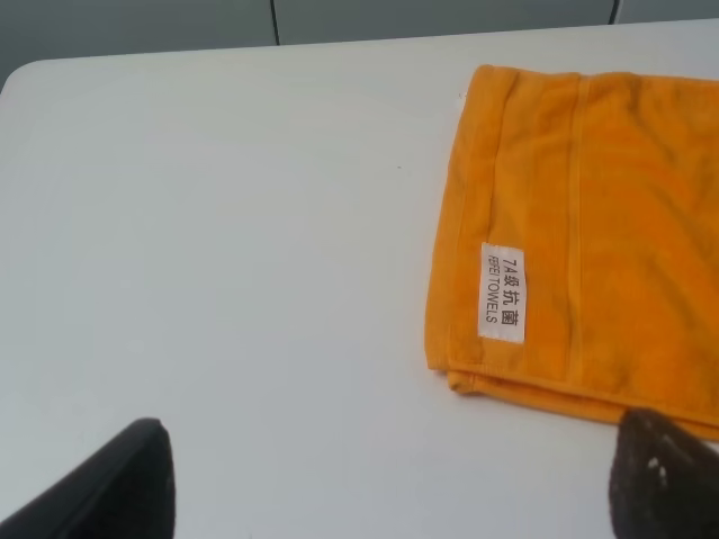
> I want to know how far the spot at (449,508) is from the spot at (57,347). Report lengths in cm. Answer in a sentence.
The spot at (57,347) lies at a distance from the spot at (449,508) of about 27.2 centimeters.
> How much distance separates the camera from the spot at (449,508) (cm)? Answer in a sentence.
The camera sees the spot at (449,508) at a depth of 38.6 centimeters.
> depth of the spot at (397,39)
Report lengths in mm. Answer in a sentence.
Relative to the camera, the spot at (397,39) sits at a depth of 679 millimeters.
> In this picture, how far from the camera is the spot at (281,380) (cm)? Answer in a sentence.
Measured from the camera, the spot at (281,380) is 43.8 centimeters away.
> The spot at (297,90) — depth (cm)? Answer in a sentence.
The spot at (297,90) is at a depth of 62.9 centimeters.
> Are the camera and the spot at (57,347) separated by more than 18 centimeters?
Yes
